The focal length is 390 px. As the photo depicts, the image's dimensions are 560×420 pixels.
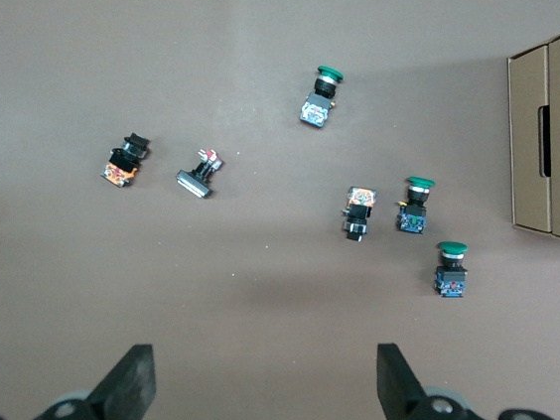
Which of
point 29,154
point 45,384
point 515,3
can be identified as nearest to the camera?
point 515,3

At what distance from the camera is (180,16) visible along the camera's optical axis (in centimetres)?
54.4

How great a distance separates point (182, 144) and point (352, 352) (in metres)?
0.410

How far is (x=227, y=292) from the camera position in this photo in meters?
0.589

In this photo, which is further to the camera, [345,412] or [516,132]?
[345,412]

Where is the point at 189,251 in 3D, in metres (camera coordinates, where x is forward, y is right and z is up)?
(0.583, -0.137, -0.063)

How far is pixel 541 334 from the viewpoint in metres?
0.579

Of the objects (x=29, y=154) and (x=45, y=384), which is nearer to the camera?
(x=29, y=154)

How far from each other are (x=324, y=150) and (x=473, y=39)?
259 millimetres

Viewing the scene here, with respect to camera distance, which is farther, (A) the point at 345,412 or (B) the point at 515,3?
(A) the point at 345,412

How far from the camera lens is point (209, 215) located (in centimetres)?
57.6

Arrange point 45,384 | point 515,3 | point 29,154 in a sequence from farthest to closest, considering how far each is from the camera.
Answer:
1. point 45,384
2. point 29,154
3. point 515,3

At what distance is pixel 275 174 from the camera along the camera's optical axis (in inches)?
22.24

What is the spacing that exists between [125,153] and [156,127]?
0.190 ft

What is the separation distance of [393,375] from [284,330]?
19.30 inches

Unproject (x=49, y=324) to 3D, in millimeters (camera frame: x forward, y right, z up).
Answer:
(606, -364, -180)

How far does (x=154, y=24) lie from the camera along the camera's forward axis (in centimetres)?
54.6

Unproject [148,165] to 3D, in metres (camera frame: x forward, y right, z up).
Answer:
(0.570, -0.193, 0.065)

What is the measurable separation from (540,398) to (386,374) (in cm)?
64.2

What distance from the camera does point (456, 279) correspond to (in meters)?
0.546

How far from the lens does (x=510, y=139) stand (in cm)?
54.5

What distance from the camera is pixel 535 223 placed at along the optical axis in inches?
20.00

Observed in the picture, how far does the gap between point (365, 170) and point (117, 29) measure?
40.6cm
